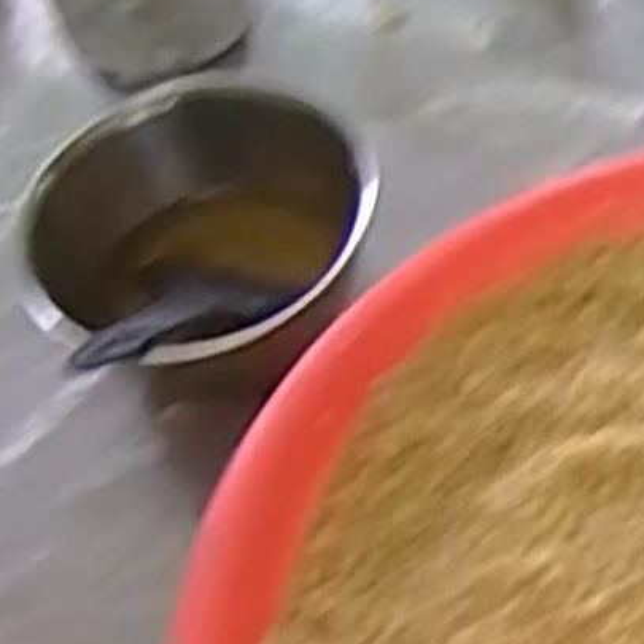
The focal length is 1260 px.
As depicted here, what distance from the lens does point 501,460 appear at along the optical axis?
1.507ft

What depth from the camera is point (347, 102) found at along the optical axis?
0.758m

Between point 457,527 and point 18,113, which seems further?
point 18,113

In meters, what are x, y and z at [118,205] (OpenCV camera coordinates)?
(-0.108, -0.062, 0.675)

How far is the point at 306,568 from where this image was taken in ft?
1.464

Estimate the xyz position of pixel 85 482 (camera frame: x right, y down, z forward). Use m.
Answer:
(-0.118, 0.080, 0.644)

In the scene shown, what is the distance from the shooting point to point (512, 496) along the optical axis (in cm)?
44.9

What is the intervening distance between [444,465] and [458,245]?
0.304ft

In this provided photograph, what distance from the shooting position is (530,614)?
425mm

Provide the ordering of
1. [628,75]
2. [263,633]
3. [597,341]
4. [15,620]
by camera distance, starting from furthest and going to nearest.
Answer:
[628,75] → [15,620] → [597,341] → [263,633]

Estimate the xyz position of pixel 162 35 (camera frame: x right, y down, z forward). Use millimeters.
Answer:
(-98, -177, 779)

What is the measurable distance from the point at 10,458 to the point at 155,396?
7.9 centimetres

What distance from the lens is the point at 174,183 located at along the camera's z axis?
642 millimetres

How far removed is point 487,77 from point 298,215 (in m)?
0.167

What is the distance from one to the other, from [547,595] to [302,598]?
0.084 meters

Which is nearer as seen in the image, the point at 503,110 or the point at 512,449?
the point at 512,449

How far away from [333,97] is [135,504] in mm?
276

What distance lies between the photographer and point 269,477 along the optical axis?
0.459m

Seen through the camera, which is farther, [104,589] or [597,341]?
[104,589]

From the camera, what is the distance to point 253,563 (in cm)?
44.2

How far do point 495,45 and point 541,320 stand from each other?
0.323 meters

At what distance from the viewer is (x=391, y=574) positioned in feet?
1.466

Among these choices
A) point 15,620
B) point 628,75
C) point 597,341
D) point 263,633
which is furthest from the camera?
point 628,75
